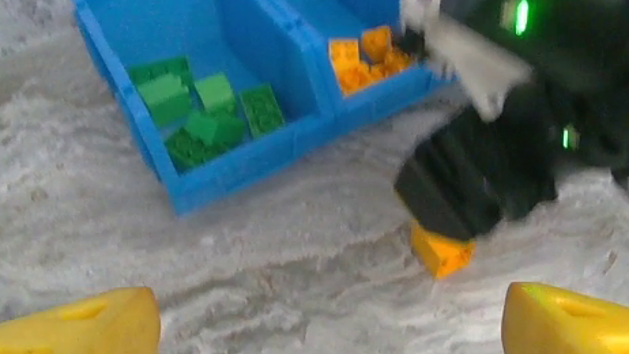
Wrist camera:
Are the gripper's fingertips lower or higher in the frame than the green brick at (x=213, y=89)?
lower

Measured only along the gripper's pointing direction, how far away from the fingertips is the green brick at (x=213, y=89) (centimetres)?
41.4

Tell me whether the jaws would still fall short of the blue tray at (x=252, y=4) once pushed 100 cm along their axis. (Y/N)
N

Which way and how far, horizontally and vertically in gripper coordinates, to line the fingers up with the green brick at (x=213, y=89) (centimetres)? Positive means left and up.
(11.2, -13.2)

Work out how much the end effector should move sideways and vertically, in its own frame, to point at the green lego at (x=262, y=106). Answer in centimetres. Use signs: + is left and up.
(6.3, -14.5)

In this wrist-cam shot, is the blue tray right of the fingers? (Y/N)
N

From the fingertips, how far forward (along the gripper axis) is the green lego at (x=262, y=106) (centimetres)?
39.9

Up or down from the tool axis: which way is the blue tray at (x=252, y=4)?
down

